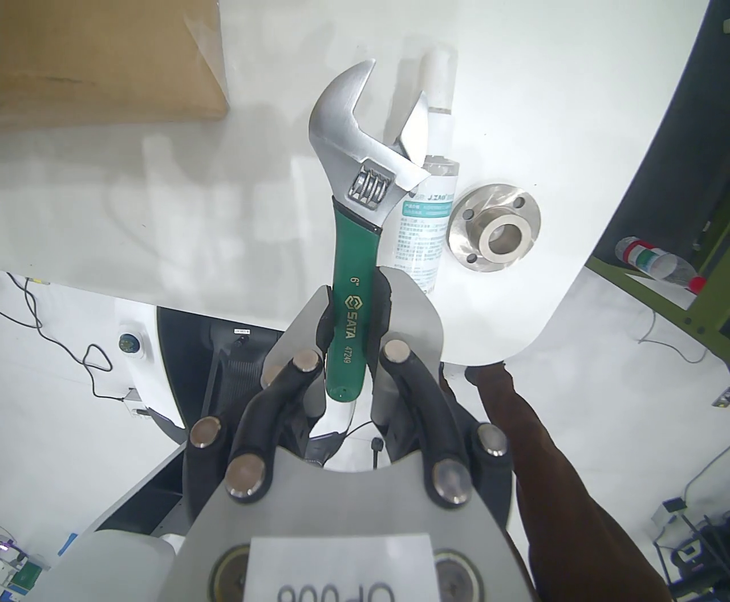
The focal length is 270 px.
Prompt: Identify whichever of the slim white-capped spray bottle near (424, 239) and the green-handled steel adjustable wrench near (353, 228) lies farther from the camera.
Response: The slim white-capped spray bottle.

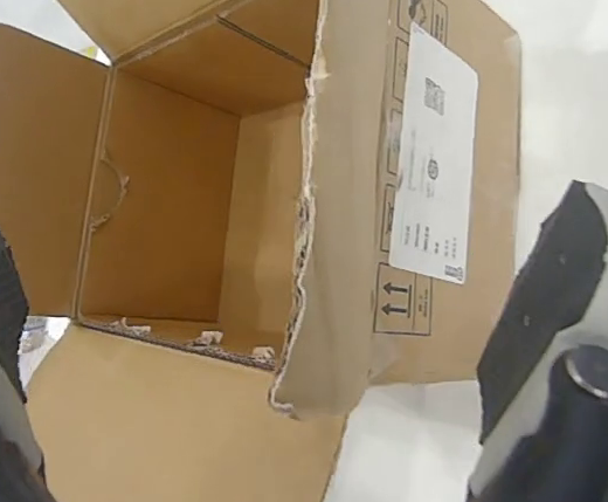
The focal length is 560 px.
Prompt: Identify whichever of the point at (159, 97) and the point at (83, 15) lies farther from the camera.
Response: The point at (159, 97).

